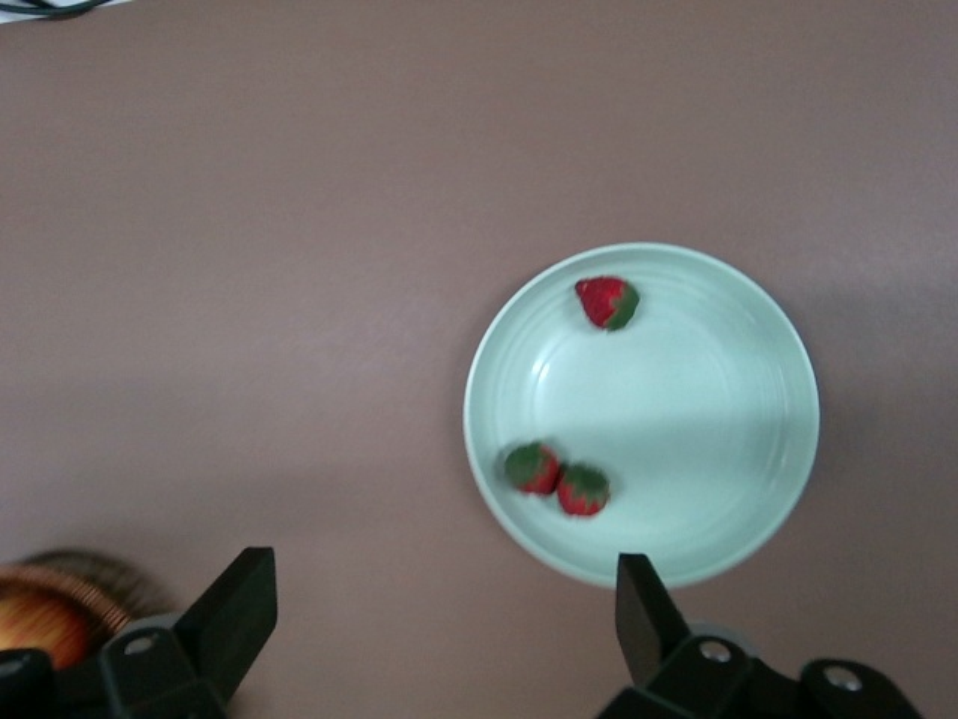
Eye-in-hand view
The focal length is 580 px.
> Vertically, in the tool's frame, how far is it from the tool tip's line to the single strawberry @ (606, 301)?
1: up by 8.4 cm 2: down by 8.4 cm
1
> To get the tool pointing straight at the plate @ (702, 405), which way do I go and by how much?
1: left by 14.1 cm, then down by 2.3 cm 2: left by 14.1 cm, then up by 2.3 cm 3: right by 14.1 cm, then up by 2.3 cm 4: right by 14.1 cm, then down by 2.3 cm
3
> Camera-to-plate @ (702, 405) range?
1: 20.7 cm 2: 7.4 cm 3: 34.6 cm 4: 12.4 cm
3
> how far do I still have to push forward to be even with the single strawberry @ (606, 301)
1: 10.9 cm 2: 17.0 cm 3: 7.0 cm 4: 4.5 cm
2
